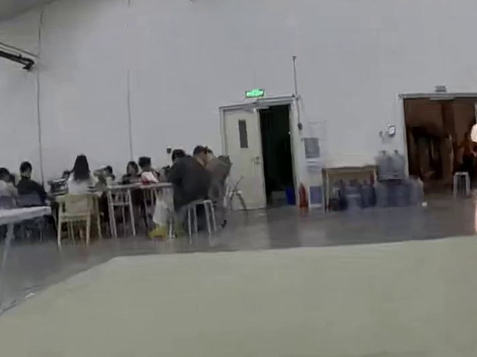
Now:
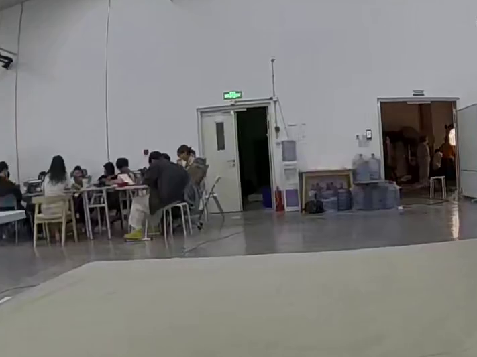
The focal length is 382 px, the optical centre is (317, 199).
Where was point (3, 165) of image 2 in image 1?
[27, 165]
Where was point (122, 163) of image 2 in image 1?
[145, 161]
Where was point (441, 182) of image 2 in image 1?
[464, 178]
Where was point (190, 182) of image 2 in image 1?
[214, 180]
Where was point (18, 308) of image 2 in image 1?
[44, 302]
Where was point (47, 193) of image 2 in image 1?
[71, 192]
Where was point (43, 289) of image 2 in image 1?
[69, 284]
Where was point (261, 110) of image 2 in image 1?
[283, 108]
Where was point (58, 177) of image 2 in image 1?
[82, 176]
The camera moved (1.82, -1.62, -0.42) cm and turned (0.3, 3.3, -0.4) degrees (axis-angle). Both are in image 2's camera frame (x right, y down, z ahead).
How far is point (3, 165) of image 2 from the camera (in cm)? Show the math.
Match in image 1: (27, 165)
Lens distortion: too large to triangulate
Depth: about 459.5 cm
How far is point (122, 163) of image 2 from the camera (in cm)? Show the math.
Match in image 1: (145, 161)
Lens distortion: too large to triangulate
Depth: about 586.5 cm
